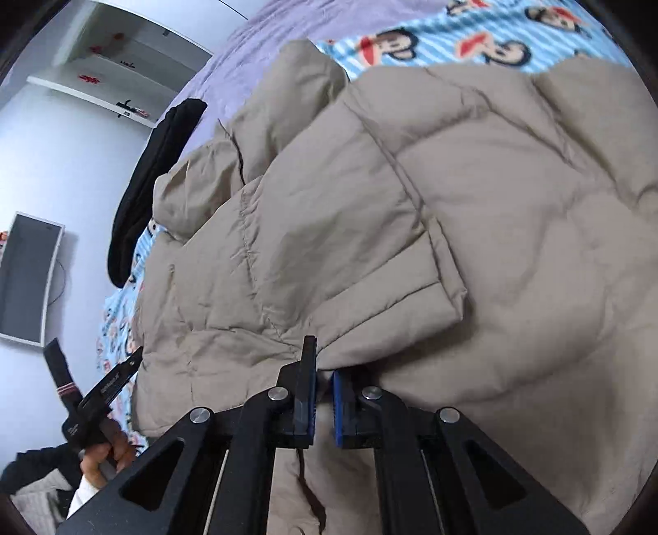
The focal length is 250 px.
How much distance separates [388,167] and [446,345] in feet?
0.267

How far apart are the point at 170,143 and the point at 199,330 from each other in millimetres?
481

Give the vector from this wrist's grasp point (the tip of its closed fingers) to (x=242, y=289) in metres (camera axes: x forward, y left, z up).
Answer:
(0.015, 0.048, 0.032)

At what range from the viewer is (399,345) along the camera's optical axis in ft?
0.303

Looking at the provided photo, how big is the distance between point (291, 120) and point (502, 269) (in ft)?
0.523

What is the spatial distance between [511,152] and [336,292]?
112mm

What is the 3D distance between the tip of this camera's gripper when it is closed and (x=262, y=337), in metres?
0.036

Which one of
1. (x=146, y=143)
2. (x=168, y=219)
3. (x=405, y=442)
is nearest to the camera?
(x=405, y=442)

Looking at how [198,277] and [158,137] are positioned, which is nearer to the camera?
[198,277]

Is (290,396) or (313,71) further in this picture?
(313,71)

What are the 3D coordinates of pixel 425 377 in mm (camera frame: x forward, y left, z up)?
(92, -42, -39)

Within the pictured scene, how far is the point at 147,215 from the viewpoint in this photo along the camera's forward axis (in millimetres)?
454

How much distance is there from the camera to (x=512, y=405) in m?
0.067

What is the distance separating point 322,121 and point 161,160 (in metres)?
0.484

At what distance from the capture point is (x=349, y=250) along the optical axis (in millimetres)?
110

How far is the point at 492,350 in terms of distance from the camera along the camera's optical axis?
7.6cm

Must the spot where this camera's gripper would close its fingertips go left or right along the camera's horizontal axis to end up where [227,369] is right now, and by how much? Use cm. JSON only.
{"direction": "left", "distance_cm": 6.5}

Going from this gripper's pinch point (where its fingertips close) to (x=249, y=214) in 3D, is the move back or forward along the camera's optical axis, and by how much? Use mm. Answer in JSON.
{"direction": "forward", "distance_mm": 24}

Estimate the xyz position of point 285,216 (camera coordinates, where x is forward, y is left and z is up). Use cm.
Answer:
(12.9, 1.9, 3.4)

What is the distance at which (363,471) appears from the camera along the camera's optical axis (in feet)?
0.299

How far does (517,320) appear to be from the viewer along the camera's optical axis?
7.2 centimetres

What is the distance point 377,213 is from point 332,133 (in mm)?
59

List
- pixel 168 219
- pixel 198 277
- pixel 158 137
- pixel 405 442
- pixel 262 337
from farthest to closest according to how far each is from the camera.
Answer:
pixel 158 137 → pixel 168 219 → pixel 198 277 → pixel 262 337 → pixel 405 442

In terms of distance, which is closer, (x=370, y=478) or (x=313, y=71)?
(x=370, y=478)

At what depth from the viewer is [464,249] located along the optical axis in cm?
9.4

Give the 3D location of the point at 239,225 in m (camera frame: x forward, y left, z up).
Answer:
(0.155, 0.053, 0.036)

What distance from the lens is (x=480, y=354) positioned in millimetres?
79
